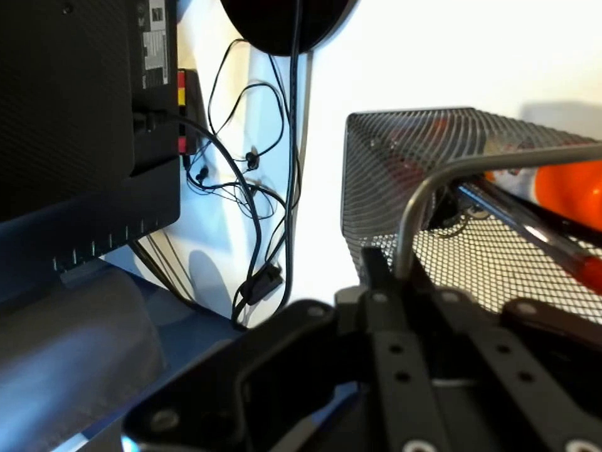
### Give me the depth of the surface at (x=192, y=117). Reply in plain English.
Seen from the camera, the surface at (x=192, y=117) lies at a depth of 55.4 cm.

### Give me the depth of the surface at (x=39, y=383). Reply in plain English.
Seen from the camera, the surface at (x=39, y=383) lies at a depth of 48.3 cm.

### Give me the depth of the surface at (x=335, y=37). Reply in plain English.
Seen from the camera, the surface at (x=335, y=37) lies at a depth of 41.5 cm.

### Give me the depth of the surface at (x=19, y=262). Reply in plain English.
Seen from the camera, the surface at (x=19, y=262) lies at a depth of 36.3 cm.

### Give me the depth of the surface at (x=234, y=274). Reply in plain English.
Seen from the camera, the surface at (x=234, y=274) lies at a depth of 64.8 cm.

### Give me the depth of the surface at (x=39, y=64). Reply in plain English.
Seen from the camera, the surface at (x=39, y=64) lies at a depth of 28.7 cm.

